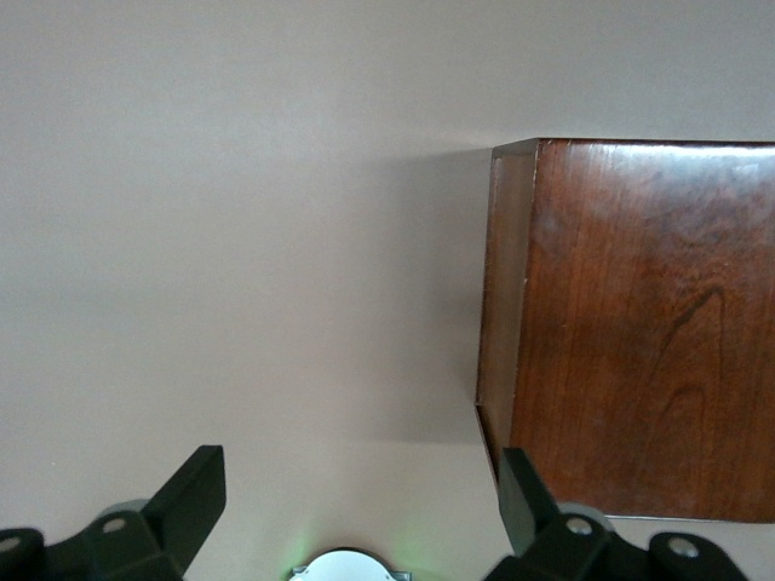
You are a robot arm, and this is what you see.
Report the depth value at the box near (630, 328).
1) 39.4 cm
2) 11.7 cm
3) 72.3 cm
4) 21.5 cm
1
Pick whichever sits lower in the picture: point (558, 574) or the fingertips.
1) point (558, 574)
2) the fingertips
1
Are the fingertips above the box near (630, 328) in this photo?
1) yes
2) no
2
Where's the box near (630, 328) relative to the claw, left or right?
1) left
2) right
2
